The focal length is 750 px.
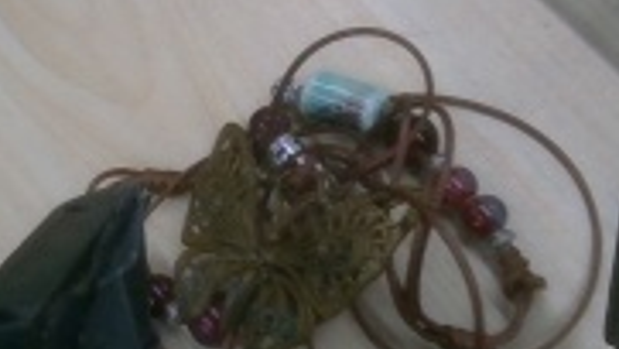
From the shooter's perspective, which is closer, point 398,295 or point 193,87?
point 398,295

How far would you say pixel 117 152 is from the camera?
152 millimetres

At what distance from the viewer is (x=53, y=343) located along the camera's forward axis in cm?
6.9

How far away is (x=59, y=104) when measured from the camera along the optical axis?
0.157 meters

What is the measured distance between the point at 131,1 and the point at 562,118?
9.3 centimetres

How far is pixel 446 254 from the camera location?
13.5cm

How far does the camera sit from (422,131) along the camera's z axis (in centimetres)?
13.7

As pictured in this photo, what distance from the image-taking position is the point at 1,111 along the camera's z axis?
6.25 inches

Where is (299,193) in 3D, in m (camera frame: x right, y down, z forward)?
(-0.002, 0.003, 0.130)

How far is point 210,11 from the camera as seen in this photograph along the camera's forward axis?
0.158 meters

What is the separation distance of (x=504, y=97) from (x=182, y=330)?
7.5 centimetres

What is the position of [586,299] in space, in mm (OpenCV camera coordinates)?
(49, 22, 130)

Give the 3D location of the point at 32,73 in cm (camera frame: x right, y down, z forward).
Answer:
(-6.0, -2.2, 16.1)

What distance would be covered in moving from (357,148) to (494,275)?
33mm

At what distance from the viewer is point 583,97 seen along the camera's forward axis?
0.141 m

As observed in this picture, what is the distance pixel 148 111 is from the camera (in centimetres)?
15.3

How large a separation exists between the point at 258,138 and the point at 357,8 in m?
0.036

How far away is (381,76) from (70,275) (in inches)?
3.43

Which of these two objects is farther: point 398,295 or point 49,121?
point 49,121

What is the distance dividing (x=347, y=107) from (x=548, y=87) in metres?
0.039
